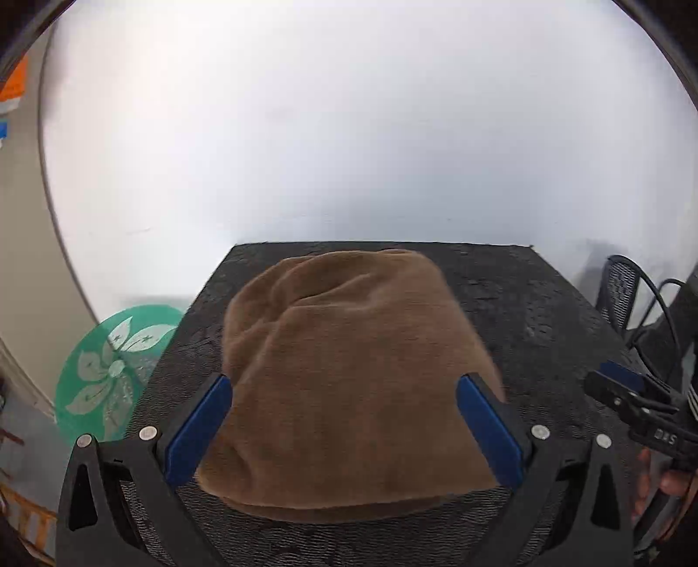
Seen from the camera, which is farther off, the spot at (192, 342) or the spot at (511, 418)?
The spot at (192, 342).

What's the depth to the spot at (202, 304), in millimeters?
380 mm.

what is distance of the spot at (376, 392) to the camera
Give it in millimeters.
179 mm.

